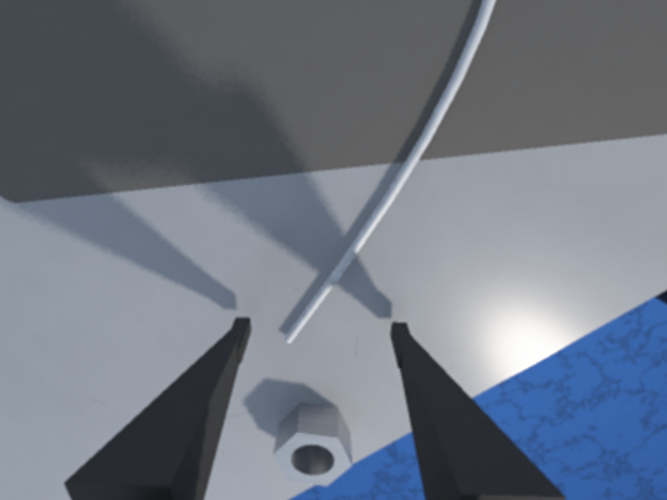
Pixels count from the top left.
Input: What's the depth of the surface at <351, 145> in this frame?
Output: 148 mm
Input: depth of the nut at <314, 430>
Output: 189 mm
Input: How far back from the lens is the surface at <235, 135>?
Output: 146 mm
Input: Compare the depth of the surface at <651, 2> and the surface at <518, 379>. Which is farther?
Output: the surface at <518, 379>
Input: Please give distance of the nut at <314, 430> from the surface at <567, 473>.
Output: 1964 mm
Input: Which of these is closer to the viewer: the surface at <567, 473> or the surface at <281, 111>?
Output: the surface at <281, 111>
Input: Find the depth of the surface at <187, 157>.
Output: 149 mm
